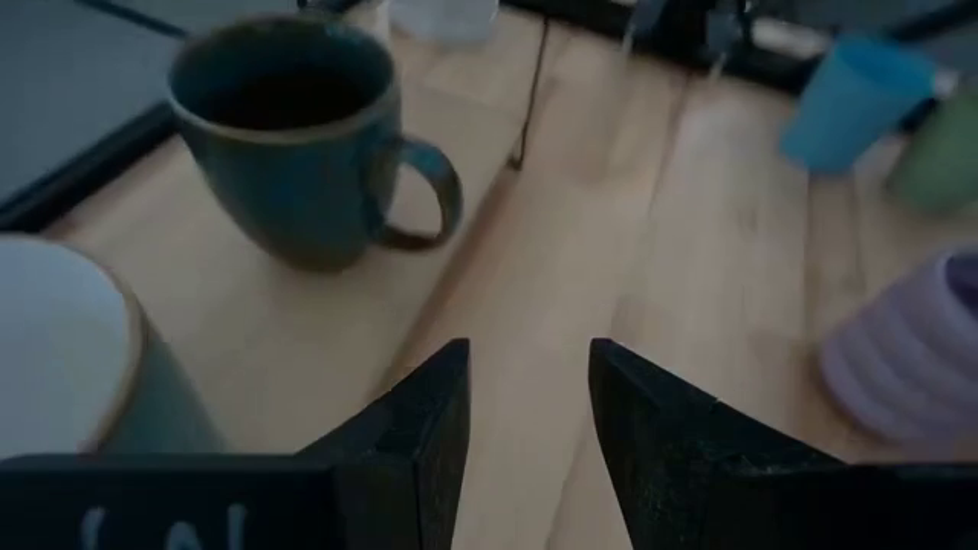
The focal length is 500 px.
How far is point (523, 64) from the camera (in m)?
0.55
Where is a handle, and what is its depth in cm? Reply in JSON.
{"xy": [422, 155], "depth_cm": 21.1}
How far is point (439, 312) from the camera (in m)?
0.34
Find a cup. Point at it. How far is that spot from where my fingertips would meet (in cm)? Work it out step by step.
Where the fingertips would meet: at (538, 366), depth ≈ 11.0 cm
Cup: at (283, 83), depth ≈ 25.5 cm
Forward = object depth - fingertip depth = 25.5 - 11.0 = 14.5 cm
Right of the fingertips ≈ -11.8 cm
Down from the fingertips ≈ -12.1 cm
Straight-line distance = sqrt(forward^2 + right^2 + down^2) = sqrt(14.5^2 + (-11.8)^2 + (-12.1)^2) = 22.3 cm
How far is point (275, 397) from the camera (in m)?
0.24
